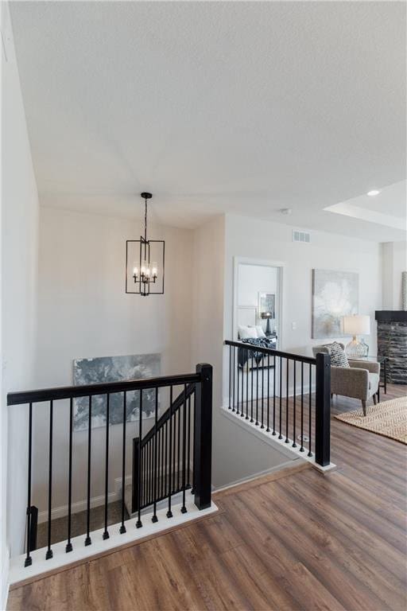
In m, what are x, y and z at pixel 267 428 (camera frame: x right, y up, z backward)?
(0.77, -1.48, -3.48)

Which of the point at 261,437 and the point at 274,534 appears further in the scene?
the point at 261,437

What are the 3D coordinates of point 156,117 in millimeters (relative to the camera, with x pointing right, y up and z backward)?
(-357, 1443, -2215)

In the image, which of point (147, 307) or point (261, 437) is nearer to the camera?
point (261, 437)

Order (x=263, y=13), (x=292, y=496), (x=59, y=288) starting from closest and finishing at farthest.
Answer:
(x=263, y=13) → (x=292, y=496) → (x=59, y=288)

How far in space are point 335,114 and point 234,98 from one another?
2.56 feet

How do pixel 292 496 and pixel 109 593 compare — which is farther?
pixel 292 496

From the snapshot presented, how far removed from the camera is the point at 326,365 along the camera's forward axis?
2652mm

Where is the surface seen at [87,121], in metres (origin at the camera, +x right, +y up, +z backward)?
(-0.92, 1.45, -2.28)

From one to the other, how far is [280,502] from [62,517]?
3863mm

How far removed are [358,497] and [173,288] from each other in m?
3.93

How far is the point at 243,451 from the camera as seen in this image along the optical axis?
372 cm

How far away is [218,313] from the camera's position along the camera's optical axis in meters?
4.53

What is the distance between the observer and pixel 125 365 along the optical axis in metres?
4.83

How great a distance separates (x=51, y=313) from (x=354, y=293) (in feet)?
18.3

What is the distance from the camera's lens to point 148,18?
4.74 feet

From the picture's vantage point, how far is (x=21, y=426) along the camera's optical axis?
7.48 ft

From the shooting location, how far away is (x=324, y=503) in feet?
7.01

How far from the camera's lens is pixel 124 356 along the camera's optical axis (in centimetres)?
484

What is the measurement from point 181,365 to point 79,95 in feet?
13.8

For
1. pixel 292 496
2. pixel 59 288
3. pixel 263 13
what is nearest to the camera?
pixel 263 13

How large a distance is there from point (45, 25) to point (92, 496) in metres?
5.47

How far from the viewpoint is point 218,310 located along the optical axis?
4.53 meters
